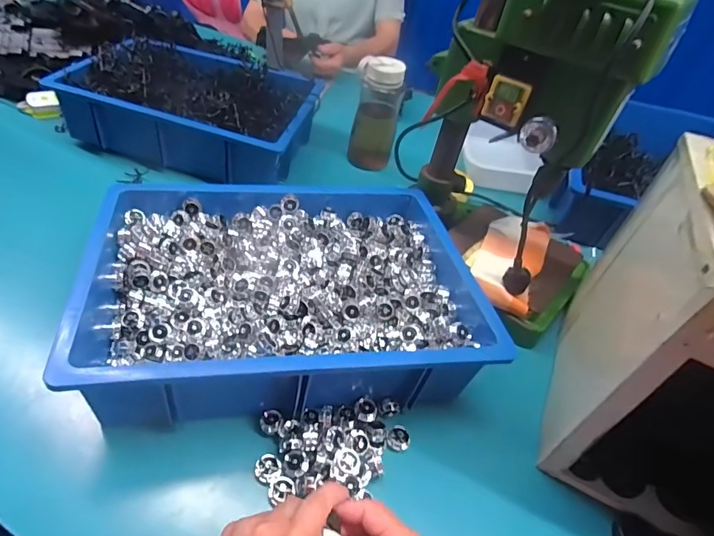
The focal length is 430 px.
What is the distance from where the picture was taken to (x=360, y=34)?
1470 millimetres

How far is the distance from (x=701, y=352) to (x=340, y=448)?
0.307 metres

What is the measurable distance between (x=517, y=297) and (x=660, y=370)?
25.0cm

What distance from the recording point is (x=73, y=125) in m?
0.773

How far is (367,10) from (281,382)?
1.415m

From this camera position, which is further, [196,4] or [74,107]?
[196,4]

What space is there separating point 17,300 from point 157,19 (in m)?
0.768

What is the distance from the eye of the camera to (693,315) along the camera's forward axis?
334 millimetres

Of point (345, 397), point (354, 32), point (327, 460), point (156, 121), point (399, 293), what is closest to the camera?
point (327, 460)

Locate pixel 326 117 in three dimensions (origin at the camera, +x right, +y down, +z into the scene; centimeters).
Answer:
(-8.2, -38.0, 108.2)

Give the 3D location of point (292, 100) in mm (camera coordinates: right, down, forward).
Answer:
(-137, -347, 883)

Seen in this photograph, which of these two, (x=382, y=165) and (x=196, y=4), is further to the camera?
(x=196, y=4)

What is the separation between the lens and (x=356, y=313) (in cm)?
52.5

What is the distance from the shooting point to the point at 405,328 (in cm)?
52.4

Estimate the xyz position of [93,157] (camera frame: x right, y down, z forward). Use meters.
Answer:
(-0.520, -0.218, 0.793)

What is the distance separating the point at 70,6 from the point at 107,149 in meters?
0.485

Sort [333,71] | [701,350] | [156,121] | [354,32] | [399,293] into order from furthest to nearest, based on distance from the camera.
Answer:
[354,32] > [333,71] > [156,121] > [399,293] > [701,350]

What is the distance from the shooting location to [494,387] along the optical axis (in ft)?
1.861

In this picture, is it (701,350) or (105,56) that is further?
(105,56)

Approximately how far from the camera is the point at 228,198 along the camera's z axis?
2.027ft

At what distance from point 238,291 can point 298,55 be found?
97.2 cm

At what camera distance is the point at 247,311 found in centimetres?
50.0

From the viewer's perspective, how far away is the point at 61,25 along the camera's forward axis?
3.072 ft
